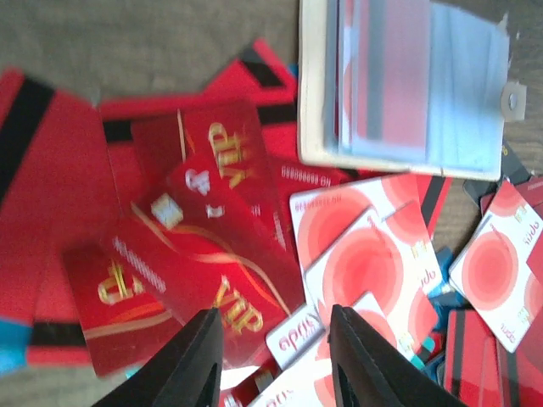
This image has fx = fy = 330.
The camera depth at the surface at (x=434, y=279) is one hundred ninety-nine millimetres.
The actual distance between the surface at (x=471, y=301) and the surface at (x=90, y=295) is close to two hundred twenty-two millimetres.
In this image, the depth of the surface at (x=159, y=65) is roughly one hundred forty-one millimetres.
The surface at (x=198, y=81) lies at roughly one hundred forty-seven millimetres from the camera.
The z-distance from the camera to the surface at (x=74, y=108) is one hundred twenty-seven millimetres.
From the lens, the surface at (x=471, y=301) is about two hundred eighteen millimetres away.
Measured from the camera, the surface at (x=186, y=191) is one hundred thirty-nine millimetres away.
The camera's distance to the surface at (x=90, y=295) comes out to one hundred twenty-eight millimetres.
